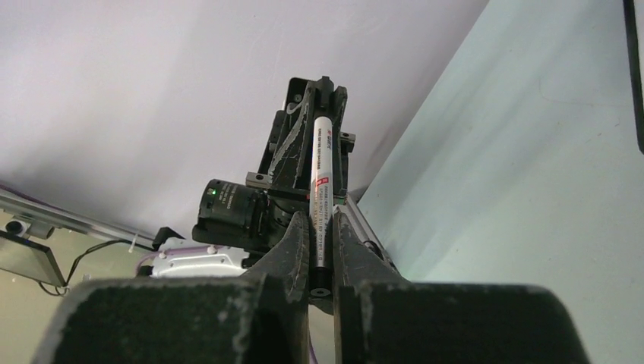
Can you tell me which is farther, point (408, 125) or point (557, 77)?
point (408, 125)

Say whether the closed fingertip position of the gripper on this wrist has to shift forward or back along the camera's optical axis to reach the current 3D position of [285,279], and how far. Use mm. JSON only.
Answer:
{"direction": "back", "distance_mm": 76}

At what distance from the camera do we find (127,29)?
21.92 inches

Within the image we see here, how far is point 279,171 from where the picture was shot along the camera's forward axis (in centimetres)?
23.2

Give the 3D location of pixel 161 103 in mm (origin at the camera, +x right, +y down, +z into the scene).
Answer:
(-310, -152, 616)

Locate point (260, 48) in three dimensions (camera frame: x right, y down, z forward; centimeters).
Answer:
(-12.0, -25.3, 61.2)

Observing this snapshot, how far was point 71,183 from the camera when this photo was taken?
642 mm

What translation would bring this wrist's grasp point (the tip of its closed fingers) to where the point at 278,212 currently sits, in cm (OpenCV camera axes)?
(-4.3, 1.0, 15.6)

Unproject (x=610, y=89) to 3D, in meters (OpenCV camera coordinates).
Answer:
(0.295, -0.097, 0.332)

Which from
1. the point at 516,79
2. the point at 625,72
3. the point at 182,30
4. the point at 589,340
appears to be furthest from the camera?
the point at 182,30

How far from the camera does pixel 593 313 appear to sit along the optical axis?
0.873 ft

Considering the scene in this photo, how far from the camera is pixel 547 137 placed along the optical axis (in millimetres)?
373

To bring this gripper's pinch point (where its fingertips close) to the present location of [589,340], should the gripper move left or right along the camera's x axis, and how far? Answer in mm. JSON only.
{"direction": "right", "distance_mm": 214}

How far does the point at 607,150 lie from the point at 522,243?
0.118 m

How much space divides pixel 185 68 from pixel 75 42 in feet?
0.580

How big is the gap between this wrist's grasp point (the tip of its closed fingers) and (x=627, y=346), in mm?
265

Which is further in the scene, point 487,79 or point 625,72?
point 487,79

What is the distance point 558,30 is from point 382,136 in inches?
14.39

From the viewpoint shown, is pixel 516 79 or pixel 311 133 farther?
pixel 516 79

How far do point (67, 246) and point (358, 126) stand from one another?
0.645 meters

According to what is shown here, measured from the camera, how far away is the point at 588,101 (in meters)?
0.348

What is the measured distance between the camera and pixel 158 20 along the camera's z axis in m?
0.561

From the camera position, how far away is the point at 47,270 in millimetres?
575

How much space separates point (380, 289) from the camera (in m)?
0.034

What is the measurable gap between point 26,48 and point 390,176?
0.669 m

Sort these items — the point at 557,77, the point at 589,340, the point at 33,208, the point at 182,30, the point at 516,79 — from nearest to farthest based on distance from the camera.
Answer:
the point at 589,340
the point at 557,77
the point at 516,79
the point at 182,30
the point at 33,208

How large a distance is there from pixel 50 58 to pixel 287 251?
2.250 ft
